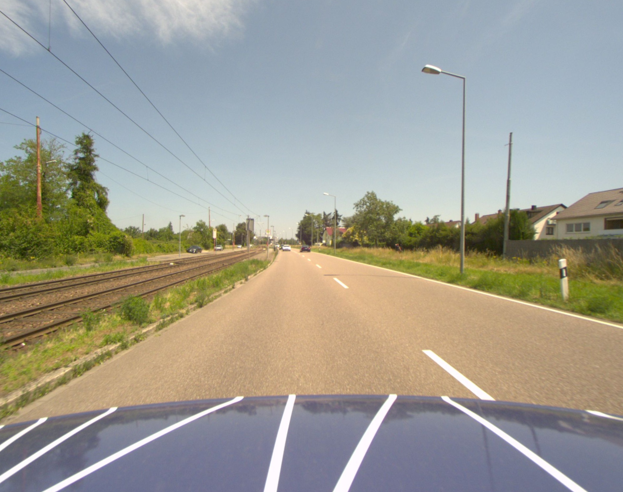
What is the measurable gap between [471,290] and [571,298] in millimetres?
2891

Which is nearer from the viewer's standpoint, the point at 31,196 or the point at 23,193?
the point at 23,193

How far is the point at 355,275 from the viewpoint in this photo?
15.4 metres

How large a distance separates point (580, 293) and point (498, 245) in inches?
677

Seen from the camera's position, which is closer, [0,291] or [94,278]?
[0,291]

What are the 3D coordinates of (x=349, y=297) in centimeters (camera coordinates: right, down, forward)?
(112, 155, 913)

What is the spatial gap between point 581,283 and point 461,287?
400cm

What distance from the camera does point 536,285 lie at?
10.9m

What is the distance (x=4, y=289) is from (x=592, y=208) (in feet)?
218

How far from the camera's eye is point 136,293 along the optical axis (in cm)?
1043

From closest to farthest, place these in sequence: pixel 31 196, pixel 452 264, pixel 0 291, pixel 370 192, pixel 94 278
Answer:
pixel 0 291
pixel 94 278
pixel 452 264
pixel 31 196
pixel 370 192

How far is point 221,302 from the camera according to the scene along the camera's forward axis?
27.7 ft

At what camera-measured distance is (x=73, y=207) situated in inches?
1376

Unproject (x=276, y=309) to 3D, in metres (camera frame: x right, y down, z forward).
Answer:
(-0.92, 1.62, 7.55)

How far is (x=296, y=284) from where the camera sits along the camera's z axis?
1219 cm

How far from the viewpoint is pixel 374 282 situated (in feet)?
41.5

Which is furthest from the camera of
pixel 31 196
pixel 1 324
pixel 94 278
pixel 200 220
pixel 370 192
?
pixel 200 220

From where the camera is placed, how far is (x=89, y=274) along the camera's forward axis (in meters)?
14.8

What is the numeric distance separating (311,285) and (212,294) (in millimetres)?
4095

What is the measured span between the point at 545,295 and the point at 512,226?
18269 millimetres

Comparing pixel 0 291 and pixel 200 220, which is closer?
pixel 0 291

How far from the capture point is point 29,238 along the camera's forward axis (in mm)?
19267

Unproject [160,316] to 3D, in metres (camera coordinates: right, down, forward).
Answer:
(-3.20, 1.48, 6.06)
